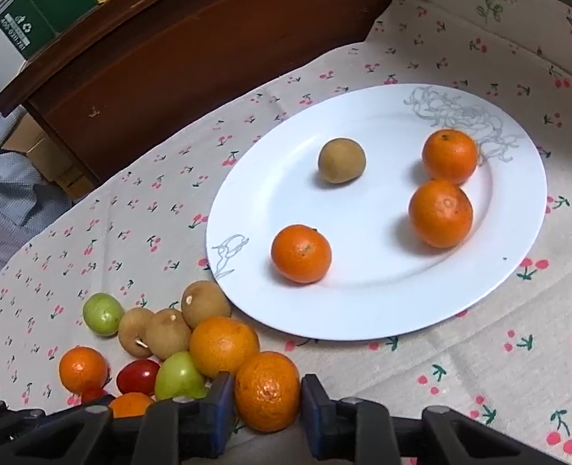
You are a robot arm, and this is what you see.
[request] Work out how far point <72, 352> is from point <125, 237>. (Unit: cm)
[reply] 12.8
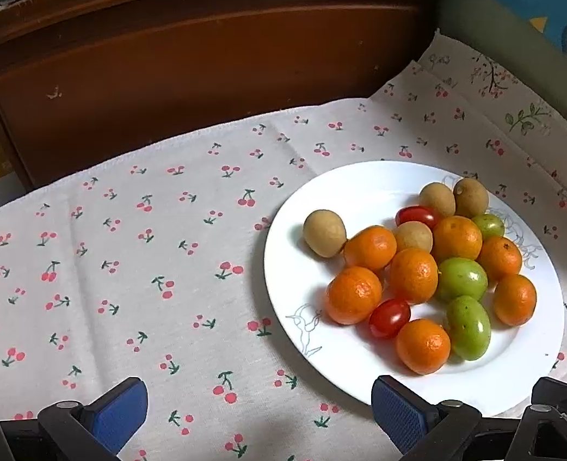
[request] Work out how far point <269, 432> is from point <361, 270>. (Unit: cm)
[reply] 9.9
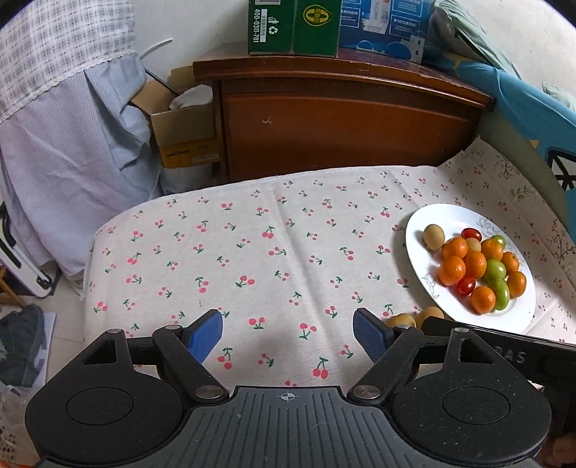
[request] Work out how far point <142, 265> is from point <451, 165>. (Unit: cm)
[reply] 50.2
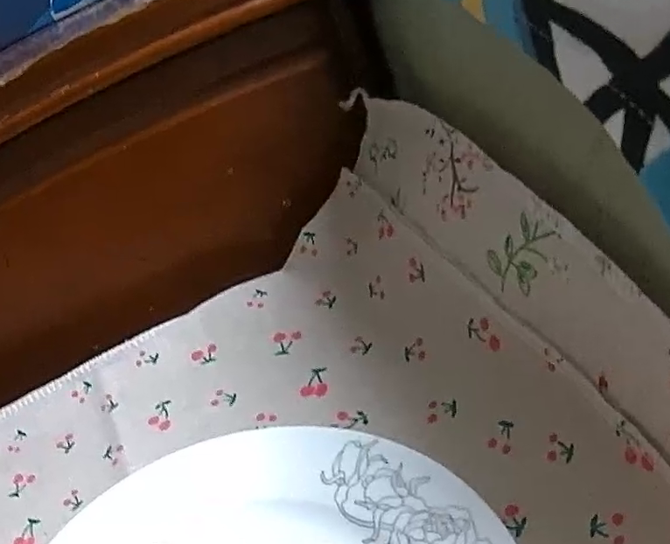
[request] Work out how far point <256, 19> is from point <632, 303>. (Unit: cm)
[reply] 22.5
